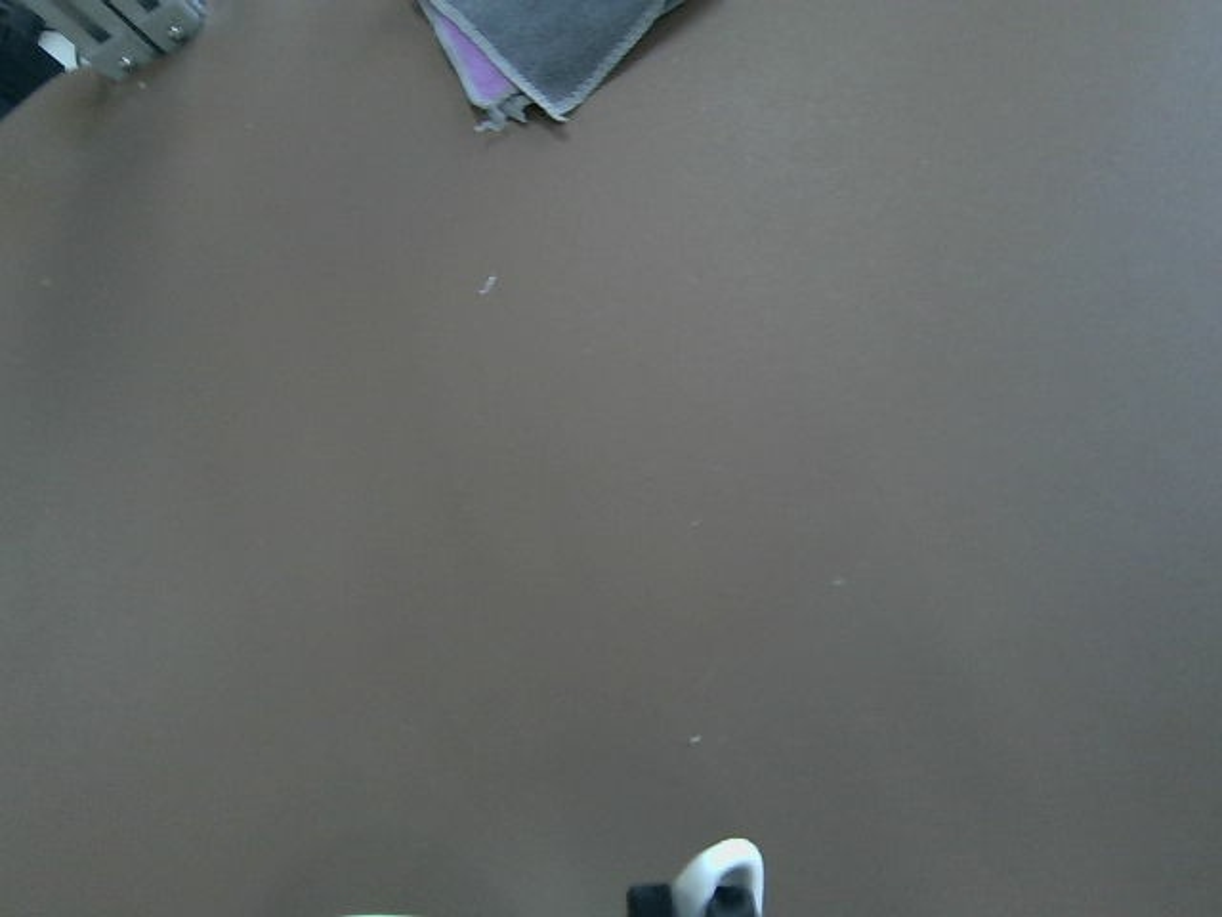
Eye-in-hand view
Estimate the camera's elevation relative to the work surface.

324 millimeters

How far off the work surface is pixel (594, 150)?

0 millimeters

